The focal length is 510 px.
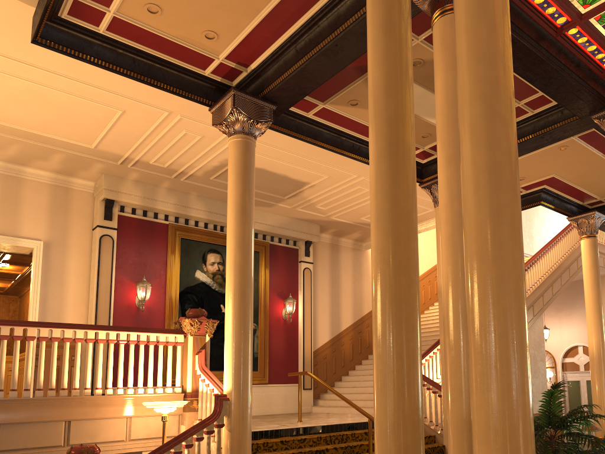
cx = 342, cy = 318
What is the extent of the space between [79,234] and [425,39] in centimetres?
748

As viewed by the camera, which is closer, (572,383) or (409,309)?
(409,309)

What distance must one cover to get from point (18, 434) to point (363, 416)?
6.20m

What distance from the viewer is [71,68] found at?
6.67m

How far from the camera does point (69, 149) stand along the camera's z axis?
887cm

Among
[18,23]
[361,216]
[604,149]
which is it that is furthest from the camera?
[361,216]

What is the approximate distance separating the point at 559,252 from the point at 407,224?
12799 millimetres

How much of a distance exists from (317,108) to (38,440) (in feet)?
18.6

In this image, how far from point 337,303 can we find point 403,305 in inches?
421

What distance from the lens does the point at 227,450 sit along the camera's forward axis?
6.14m

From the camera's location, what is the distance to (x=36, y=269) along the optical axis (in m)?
9.47

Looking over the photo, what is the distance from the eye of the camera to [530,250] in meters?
21.6

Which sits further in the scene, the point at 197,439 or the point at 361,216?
the point at 361,216

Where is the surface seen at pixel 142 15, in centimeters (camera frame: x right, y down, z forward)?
(-224, -331, 560)

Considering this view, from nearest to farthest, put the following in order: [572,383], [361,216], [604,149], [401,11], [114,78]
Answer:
[401,11]
[114,78]
[604,149]
[361,216]
[572,383]

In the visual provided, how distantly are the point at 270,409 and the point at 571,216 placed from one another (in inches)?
324

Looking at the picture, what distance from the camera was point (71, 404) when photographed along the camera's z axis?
6192 millimetres

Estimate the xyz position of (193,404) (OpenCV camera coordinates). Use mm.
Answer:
(-2059, 1186, 7135)

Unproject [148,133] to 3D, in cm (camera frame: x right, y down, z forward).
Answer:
(-320, -301, 834)

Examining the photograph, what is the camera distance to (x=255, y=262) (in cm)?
1234

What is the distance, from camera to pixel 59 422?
6131 millimetres

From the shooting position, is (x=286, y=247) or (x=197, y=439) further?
(x=286, y=247)

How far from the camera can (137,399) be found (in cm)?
671
